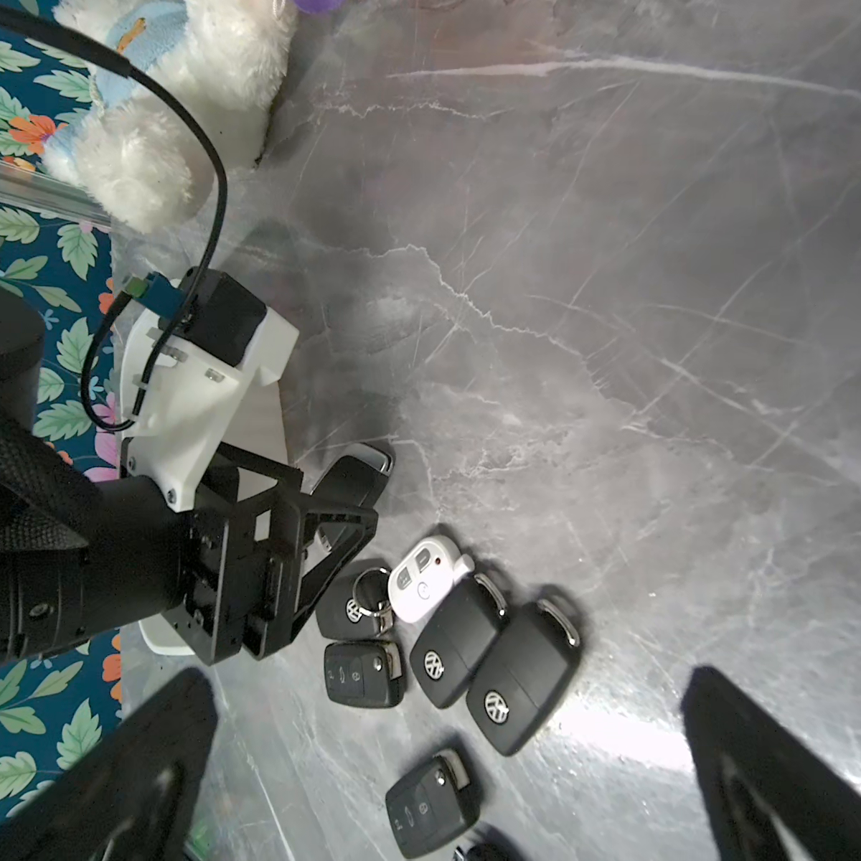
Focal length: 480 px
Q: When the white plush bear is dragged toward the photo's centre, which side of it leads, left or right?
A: right
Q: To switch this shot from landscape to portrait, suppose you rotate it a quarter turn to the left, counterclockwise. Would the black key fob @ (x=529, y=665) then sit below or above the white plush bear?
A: above
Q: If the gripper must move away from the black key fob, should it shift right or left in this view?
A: left
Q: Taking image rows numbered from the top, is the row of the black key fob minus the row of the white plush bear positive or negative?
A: positive
